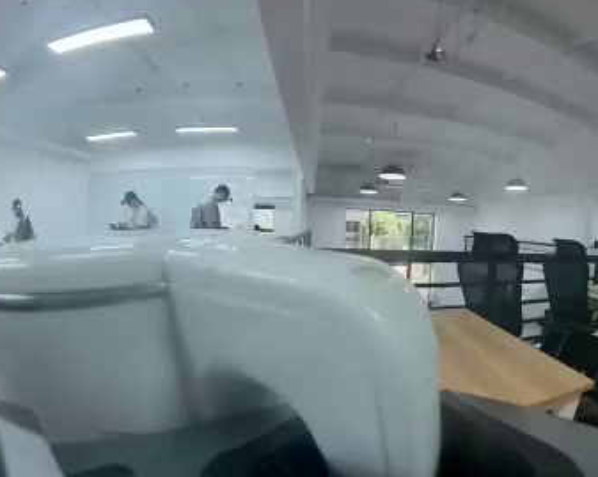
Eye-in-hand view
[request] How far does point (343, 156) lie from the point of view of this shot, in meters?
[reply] Roughly 6.912 m from the viewpoint.
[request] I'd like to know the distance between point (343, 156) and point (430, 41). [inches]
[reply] roughly 161.7 in
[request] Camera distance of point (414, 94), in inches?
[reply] Point (414, 94) sits about 168.7 in away.
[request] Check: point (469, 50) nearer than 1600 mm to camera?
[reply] No.
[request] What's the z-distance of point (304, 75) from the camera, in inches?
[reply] Close to 69.3 in.
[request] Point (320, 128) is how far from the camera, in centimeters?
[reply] 602.4 cm or so.
